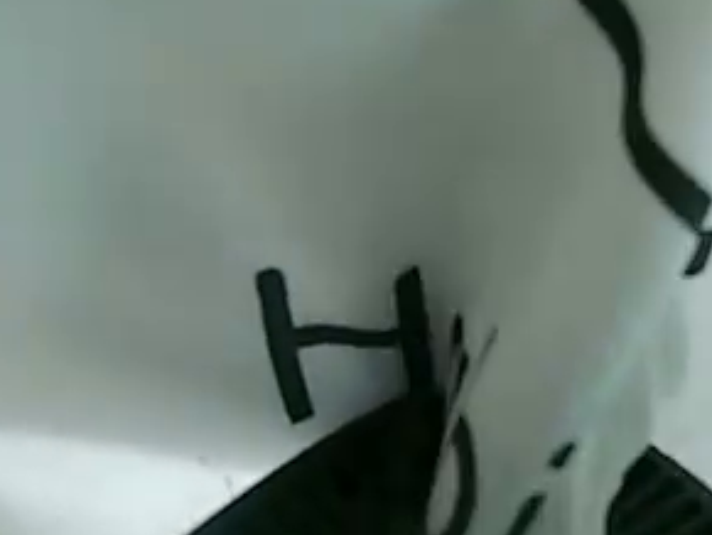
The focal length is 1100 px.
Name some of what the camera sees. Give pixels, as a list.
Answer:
- white shirt (202,60)

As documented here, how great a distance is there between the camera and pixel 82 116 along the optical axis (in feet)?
0.415

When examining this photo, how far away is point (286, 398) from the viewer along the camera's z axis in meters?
0.137

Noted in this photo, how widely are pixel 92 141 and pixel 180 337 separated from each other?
0.082 ft

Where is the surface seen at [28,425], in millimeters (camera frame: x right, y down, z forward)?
(-39, 19, 142)

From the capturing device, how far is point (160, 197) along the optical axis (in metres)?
0.130

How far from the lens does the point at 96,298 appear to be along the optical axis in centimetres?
13.5

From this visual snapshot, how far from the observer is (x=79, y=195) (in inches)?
5.14

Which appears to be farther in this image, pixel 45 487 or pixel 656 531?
pixel 45 487

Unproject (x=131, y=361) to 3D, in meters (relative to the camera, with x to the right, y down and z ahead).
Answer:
(-0.026, 0.011, 0.138)

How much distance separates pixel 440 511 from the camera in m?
0.127

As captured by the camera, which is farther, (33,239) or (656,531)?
(33,239)

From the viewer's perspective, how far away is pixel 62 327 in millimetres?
137

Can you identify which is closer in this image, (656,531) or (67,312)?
(656,531)

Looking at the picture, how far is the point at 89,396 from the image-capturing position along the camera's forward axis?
140mm

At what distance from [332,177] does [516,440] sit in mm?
36

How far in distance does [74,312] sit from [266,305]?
0.073 ft
